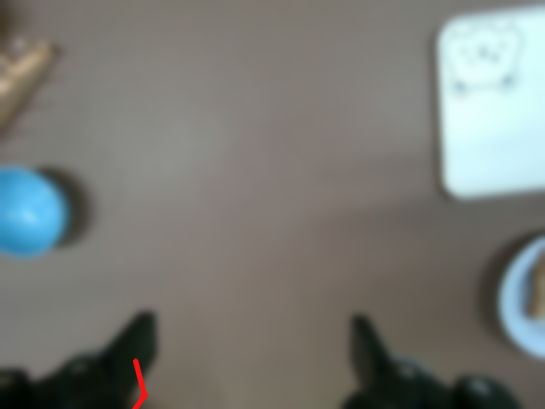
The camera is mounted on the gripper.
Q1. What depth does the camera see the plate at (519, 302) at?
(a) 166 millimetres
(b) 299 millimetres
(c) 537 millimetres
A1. (c) 537 millimetres

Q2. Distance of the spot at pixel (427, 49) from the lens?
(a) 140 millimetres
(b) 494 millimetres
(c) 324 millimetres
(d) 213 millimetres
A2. (b) 494 millimetres

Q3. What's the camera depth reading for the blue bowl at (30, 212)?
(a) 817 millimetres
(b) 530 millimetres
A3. (b) 530 millimetres

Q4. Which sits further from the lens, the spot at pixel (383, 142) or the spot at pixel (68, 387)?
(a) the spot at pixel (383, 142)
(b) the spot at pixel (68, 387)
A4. (a) the spot at pixel (383, 142)

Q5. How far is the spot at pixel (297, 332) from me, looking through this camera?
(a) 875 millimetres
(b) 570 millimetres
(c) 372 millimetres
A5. (b) 570 millimetres

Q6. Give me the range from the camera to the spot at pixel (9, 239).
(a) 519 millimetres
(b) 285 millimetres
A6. (a) 519 millimetres

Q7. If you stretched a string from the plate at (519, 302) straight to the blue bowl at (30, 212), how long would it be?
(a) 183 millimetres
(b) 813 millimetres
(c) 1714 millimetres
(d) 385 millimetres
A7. (b) 813 millimetres

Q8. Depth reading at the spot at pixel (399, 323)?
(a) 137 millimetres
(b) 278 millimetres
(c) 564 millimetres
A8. (c) 564 millimetres

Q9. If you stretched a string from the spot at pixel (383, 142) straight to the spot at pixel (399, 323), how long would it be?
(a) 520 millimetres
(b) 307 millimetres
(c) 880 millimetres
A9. (b) 307 millimetres

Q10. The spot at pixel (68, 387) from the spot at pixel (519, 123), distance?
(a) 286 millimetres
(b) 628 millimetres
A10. (b) 628 millimetres

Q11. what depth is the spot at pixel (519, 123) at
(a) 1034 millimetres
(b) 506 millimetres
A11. (b) 506 millimetres

